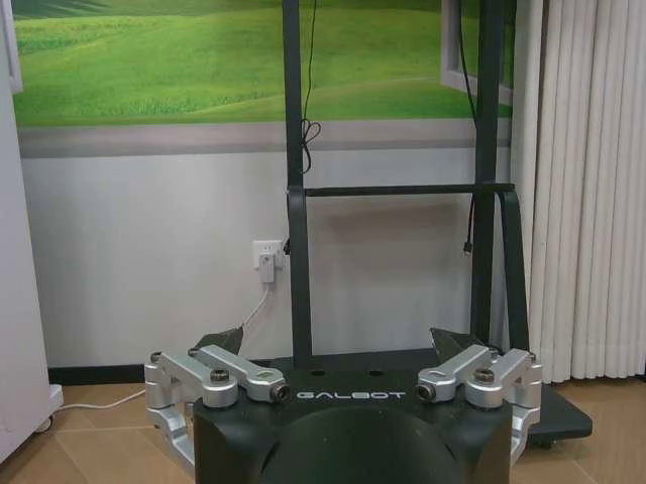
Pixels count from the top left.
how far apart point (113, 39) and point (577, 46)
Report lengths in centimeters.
About 122.4 centimeters.
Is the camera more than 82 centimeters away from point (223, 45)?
yes
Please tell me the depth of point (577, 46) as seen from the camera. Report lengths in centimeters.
99.9 centimeters, roughly.
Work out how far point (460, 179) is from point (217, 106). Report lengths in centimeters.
My estimate is 74.2 centimeters.
